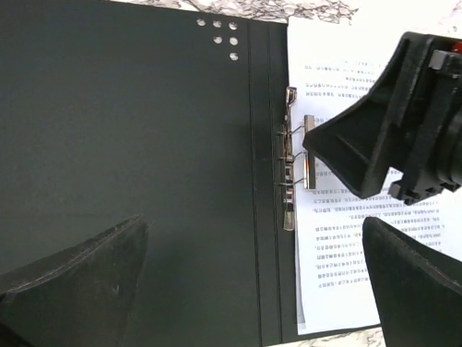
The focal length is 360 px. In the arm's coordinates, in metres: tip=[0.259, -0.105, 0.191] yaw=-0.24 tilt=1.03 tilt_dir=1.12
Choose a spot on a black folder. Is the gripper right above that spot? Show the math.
Black folder: at (117, 112)
Going straight down, the gripper lands at: (198, 224)
Error right in the picture: about -0.070 m
Error up in the picture: about 0.094 m
Picture right, in the arm's axes = (cos(yaw), sin(yaw)) = (cos(-0.24), sin(-0.24)) = (0.971, -0.238)
Picture up, in the arm's axes = (-sin(yaw), cos(yaw)) = (0.238, 0.971)
Move = error right * picture right + error up * picture up = -0.070 * (0.971, -0.238) + 0.094 * (0.238, 0.971) = (-0.046, 0.108) m
Goal = tip + move = (0.259, -0.105) + (-0.046, 0.108) = (0.213, 0.003) m
Distance to move = sqrt((-0.046)^2 + 0.108^2) = 0.117 m
Lined up (within 0.02 m)? 0.117 >= 0.02, so no
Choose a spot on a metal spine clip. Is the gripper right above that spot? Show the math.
Metal spine clip: at (285, 132)
Going straight down, the gripper lands at: (198, 224)
Error right in the picture: about 0.080 m
Error up in the picture: about 0.087 m
Picture right, in the arm's axes = (cos(yaw), sin(yaw)) = (cos(-0.24), sin(-0.24)) = (0.971, -0.238)
Picture up, in the arm's axes = (-sin(yaw), cos(yaw)) = (0.238, 0.971)
Move = error right * picture right + error up * picture up = 0.080 * (0.971, -0.238) + 0.087 * (0.238, 0.971) = (0.098, 0.065) m
Goal = tip + move = (0.259, -0.105) + (0.098, 0.065) = (0.357, -0.040) m
Distance to move = sqrt(0.098^2 + 0.065^2) = 0.118 m
Lined up (within 0.02 m)? 0.118 >= 0.02, so no
